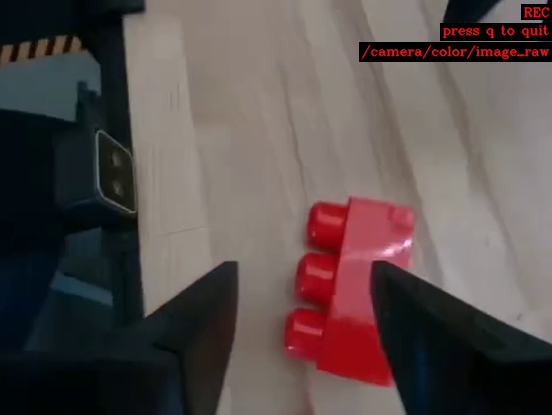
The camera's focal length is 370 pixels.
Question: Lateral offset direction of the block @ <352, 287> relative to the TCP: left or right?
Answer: Right.

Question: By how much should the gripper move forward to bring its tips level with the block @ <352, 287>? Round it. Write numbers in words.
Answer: Three inches.

